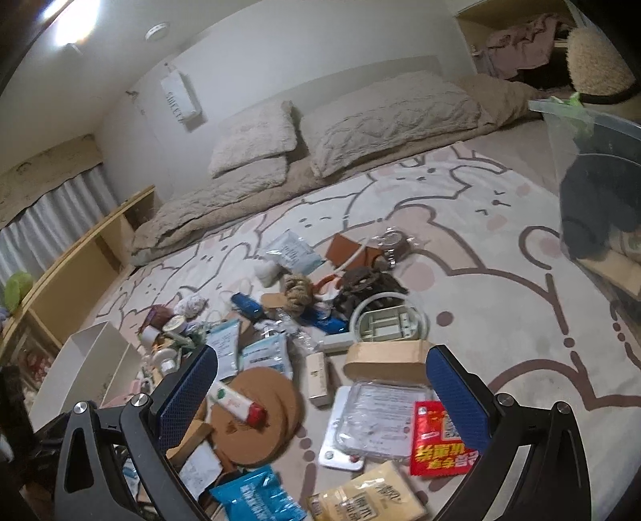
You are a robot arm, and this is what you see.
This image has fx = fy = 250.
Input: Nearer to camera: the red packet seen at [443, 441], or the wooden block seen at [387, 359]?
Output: The red packet
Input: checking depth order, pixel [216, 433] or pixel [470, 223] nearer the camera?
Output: Pixel [216, 433]
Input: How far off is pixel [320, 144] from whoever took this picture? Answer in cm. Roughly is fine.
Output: 78 cm
